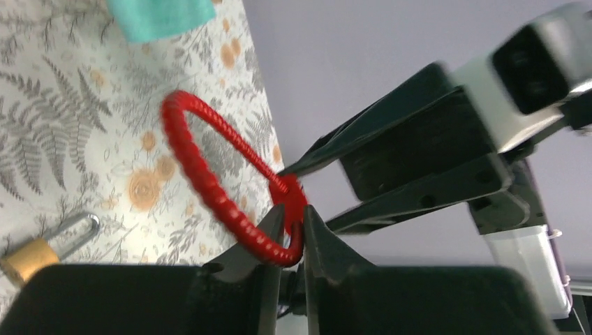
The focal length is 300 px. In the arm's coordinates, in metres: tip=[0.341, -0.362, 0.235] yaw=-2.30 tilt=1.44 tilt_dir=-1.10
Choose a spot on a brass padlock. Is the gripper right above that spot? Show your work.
Brass padlock: pixel (35, 256)
Going straight down, the gripper lands at: (16, 226)
Error right in the image ≈ 0.011 m
Error up in the image ≈ -0.021 m
Image right, in the arm's axes = (cos(yaw), sin(yaw)) = (cos(-2.30), sin(-2.30)) = (-0.666, -0.746)
Image up, in the arm's axes = (-sin(yaw), cos(yaw)) = (0.746, -0.666)
Move = error right * image right + error up * image up = 0.011 * (-0.666, -0.746) + (-0.021) * (0.746, -0.666) = (-0.023, 0.006) m
Goal = tip + move = (0.341, -0.362) + (-0.023, 0.006) = (0.318, -0.356) m
Distance to move = sqrt((-0.023)^2 + 0.006^2) = 0.024 m
Lined up (within 0.02 m)? 0.024 >= 0.02, so no
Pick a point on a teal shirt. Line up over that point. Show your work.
Teal shirt: pixel (151, 20)
Going straight down, the gripper lands at: (16, 226)
Error right in the image ≈ 0.023 m
Error up in the image ≈ 0.189 m
Image right, in the arm's axes = (cos(yaw), sin(yaw)) = (cos(-2.30), sin(-2.30)) = (-0.666, -0.746)
Image up, in the arm's axes = (-sin(yaw), cos(yaw)) = (0.746, -0.666)
Move = error right * image right + error up * image up = 0.023 * (-0.666, -0.746) + 0.189 * (0.746, -0.666) = (0.126, -0.143) m
Goal = tip + move = (0.341, -0.362) + (0.126, -0.143) = (0.467, -0.505) m
Distance to move = sqrt(0.126^2 + (-0.143)^2) = 0.191 m
Already lined up (within 0.02 m)? 0.191 >= 0.02, so no
